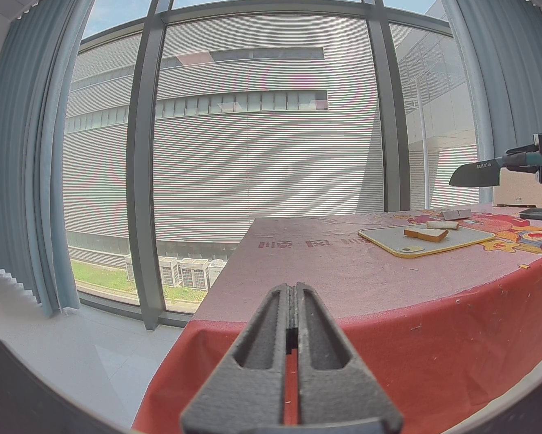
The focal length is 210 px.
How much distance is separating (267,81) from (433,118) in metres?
1.12

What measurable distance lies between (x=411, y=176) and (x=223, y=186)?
45.40 inches

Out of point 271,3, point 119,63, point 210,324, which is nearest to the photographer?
point 210,324

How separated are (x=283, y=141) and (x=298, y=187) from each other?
287 mm

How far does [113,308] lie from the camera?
1351 millimetres

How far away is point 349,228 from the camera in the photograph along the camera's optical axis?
1.803 ft

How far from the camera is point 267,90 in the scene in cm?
112.2

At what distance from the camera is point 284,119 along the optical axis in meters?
1.15

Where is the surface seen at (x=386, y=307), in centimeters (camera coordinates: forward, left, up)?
(18.9, -11.1, -9.3)

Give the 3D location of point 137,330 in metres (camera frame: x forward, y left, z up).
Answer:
(1.238, 0.878, -0.782)

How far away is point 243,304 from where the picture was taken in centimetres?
22.1

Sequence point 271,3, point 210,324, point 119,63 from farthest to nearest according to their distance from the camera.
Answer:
point 119,63
point 271,3
point 210,324

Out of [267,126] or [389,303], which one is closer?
[389,303]

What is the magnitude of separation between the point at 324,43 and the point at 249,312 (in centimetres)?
148.7

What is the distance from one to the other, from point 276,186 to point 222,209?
0.35 m

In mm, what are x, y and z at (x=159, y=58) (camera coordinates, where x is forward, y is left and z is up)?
(1086, 783, 1022)

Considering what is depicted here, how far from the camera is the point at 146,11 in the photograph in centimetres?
97.9

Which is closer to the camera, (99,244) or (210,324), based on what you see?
(210,324)

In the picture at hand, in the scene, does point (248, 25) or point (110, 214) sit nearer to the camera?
point (248, 25)

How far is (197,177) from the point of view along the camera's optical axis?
1.24m

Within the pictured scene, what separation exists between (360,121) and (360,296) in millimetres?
1198

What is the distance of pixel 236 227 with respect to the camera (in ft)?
4.20

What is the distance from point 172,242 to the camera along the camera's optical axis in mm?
1331
